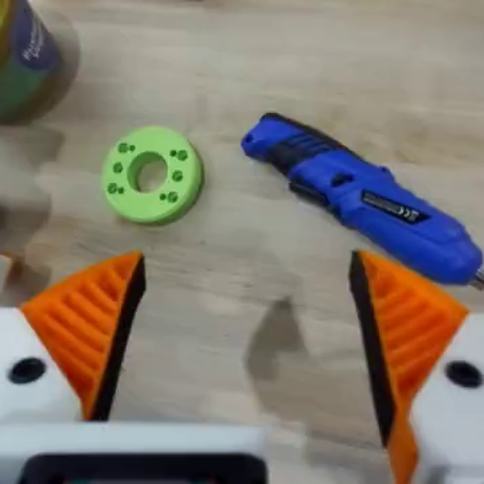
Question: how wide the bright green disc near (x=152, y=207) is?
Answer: 8.8 centimeters.

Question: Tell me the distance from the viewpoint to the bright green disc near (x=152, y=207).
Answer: 42.2 centimeters.

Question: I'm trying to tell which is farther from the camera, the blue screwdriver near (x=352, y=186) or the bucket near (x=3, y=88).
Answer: The bucket.

